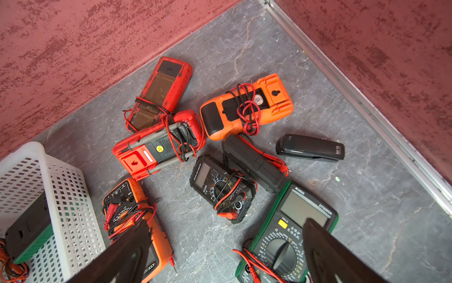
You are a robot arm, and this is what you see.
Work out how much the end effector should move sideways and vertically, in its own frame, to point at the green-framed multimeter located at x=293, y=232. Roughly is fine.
right 11 centimeters, down 14 centimeters
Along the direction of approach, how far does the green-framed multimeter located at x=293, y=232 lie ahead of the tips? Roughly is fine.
approx. 10 centimeters
